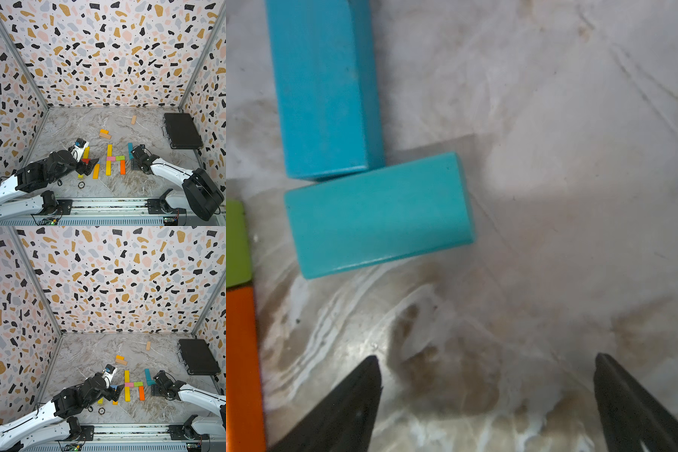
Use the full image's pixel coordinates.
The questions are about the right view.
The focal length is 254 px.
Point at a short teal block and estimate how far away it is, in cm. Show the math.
Pixel: (374, 215)
Opposite edges: (293, 237), (468, 195)
Apparent size = sqrt((468 - 293)**2 + (237 - 195)**2) = 180 px
Actual size ~ 6.1 cm
Distance = focal length * actual size / apparent size = 254 * 6.1 / 180 = 8.6 cm
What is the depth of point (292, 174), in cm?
8.5
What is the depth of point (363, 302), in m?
0.101
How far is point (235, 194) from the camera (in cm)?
10.0
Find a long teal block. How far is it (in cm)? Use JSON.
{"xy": [324, 85], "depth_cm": 8.3}
